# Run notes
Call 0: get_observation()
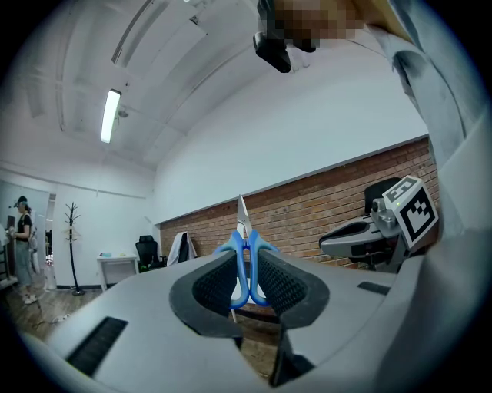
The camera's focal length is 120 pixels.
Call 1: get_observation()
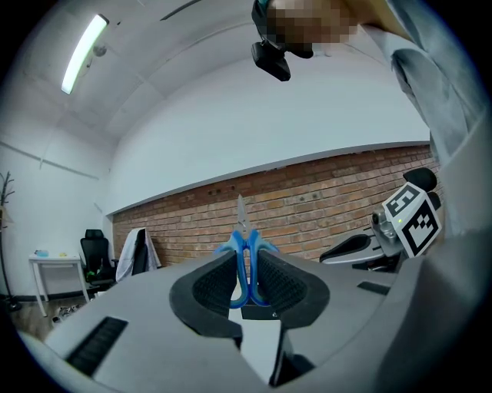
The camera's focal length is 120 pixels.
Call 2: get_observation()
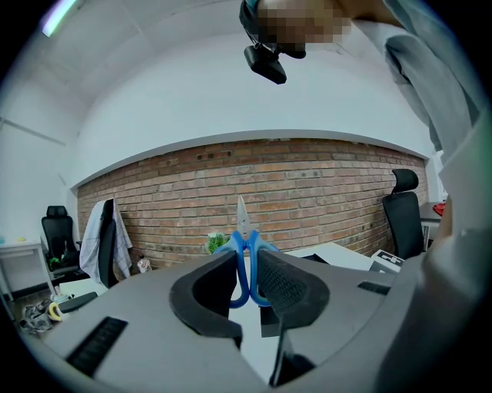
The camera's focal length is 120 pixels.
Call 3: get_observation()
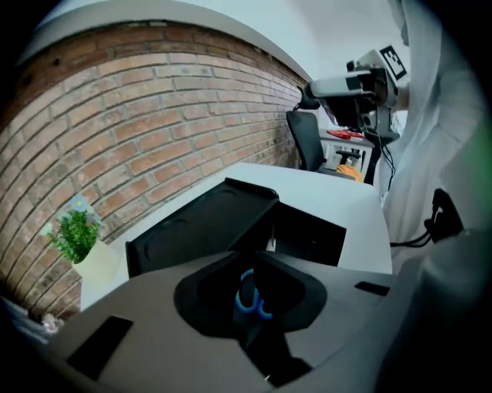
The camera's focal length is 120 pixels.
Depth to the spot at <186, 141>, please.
0.41 m
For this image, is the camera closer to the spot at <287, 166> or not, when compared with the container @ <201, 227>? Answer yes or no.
no
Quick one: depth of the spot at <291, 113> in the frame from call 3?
0.73 m
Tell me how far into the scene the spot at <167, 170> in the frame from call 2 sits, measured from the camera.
0.73 m
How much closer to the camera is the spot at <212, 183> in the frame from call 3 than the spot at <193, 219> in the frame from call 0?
1.35 m
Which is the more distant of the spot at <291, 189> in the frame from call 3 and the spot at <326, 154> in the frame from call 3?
the spot at <326, 154> in the frame from call 3
